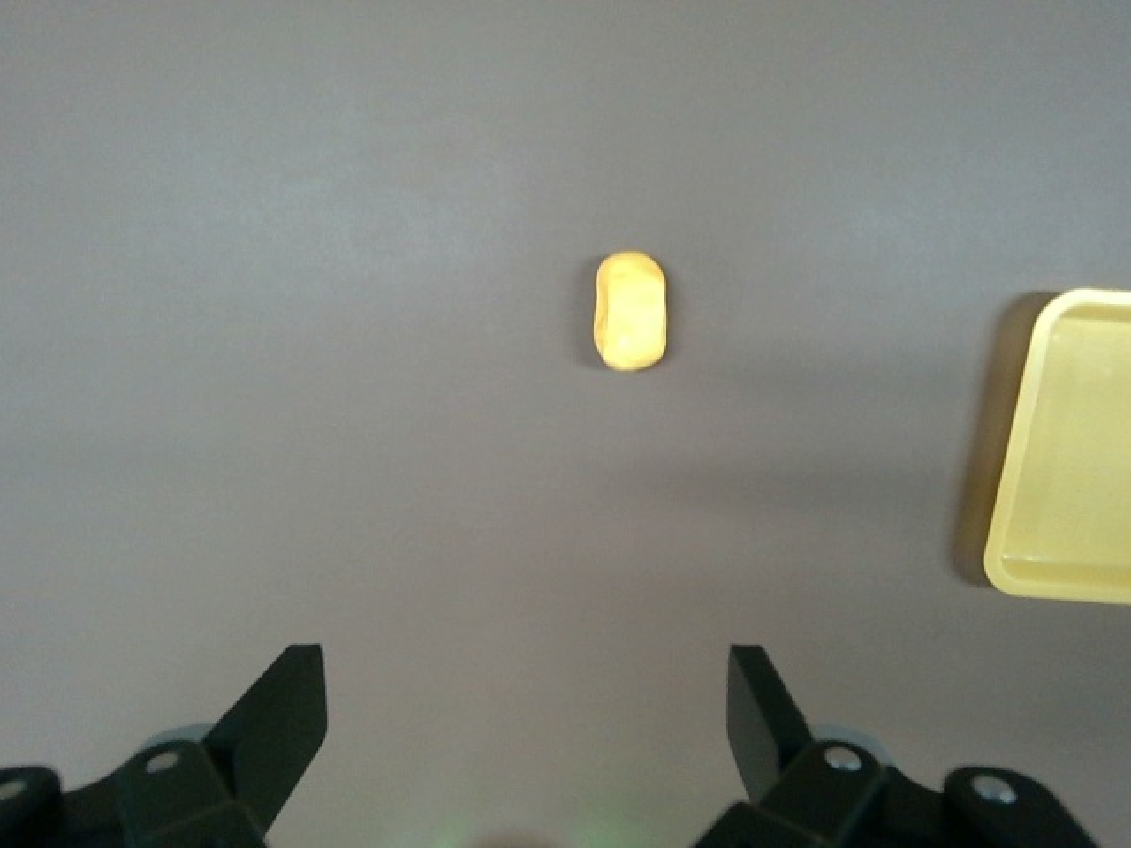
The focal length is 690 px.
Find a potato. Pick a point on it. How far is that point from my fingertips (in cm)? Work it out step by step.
Where the fingertips would meet: pixel (527, 690), depth ≈ 16.4 cm
Potato: pixel (630, 311), depth ≈ 52.6 cm
Ahead = object depth - fingertip depth = 52.6 - 16.4 = 36.2 cm
Right of the fingertips ≈ 5.6 cm
Down from the fingertips ≈ -15.4 cm
Straight-line distance = √(ahead² + right² + down²) = √(36.2² + 5.6² + (-15.4)²) = 39.7 cm
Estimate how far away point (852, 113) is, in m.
0.53
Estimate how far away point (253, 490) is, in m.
0.61
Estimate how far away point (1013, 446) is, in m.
0.56
